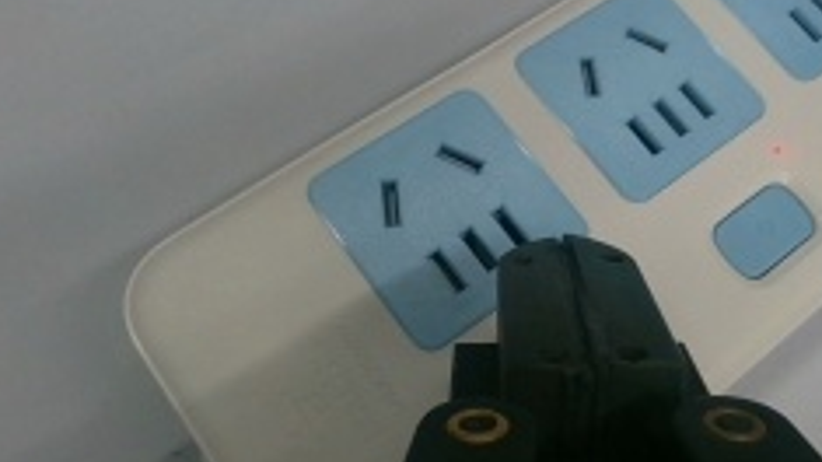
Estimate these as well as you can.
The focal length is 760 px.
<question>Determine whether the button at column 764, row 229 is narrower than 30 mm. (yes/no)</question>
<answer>Yes.</answer>
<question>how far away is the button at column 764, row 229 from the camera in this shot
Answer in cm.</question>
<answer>12.7 cm.</answer>
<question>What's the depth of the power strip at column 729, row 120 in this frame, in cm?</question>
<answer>13.3 cm.</answer>
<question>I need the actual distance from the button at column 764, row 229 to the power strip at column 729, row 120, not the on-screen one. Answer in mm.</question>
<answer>20 mm.</answer>
